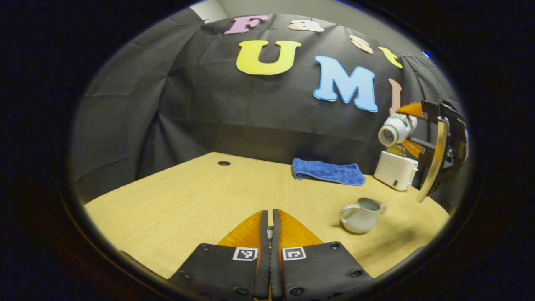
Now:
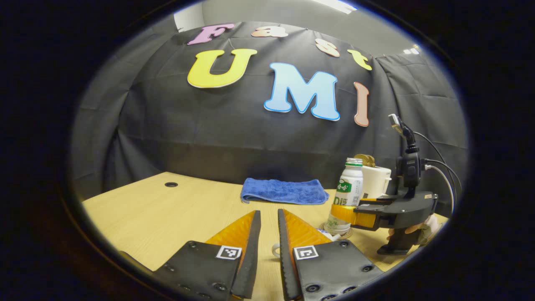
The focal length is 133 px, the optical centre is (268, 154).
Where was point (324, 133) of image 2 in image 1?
[364, 122]
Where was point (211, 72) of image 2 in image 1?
[260, 60]
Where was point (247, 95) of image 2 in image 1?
[296, 83]
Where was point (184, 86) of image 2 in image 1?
[233, 72]
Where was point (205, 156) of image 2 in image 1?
[258, 137]
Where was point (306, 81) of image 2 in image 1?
[349, 74]
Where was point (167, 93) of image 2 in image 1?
[216, 78]
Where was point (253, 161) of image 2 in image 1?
[303, 143]
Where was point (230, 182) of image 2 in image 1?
[278, 162]
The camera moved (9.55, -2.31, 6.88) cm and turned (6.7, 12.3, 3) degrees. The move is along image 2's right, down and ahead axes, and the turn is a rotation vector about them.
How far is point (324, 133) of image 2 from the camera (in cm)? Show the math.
In image 1: (364, 122)
Lens distortion: too large to triangulate
Depth by eye ≈ 61.4 cm
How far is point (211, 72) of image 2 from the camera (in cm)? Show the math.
In image 1: (260, 60)
Lens distortion: too large to triangulate
Depth by eye ≈ 51.4 cm
